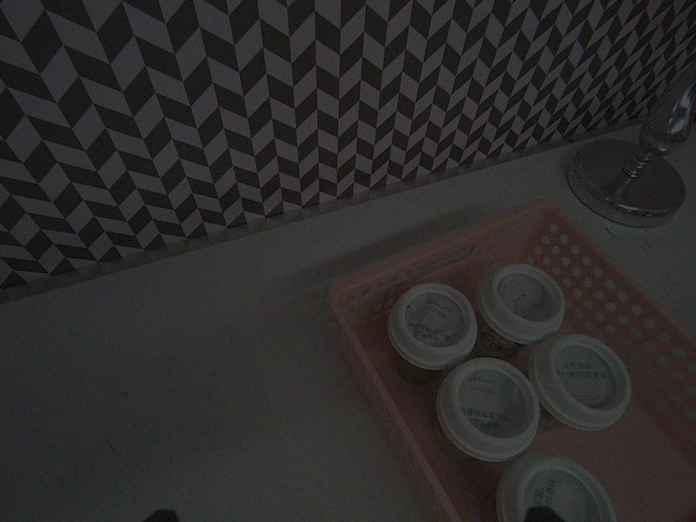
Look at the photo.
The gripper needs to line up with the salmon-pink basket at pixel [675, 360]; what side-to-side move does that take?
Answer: Right by 29.3 cm.
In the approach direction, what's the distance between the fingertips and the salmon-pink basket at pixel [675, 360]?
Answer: 19.1 cm.
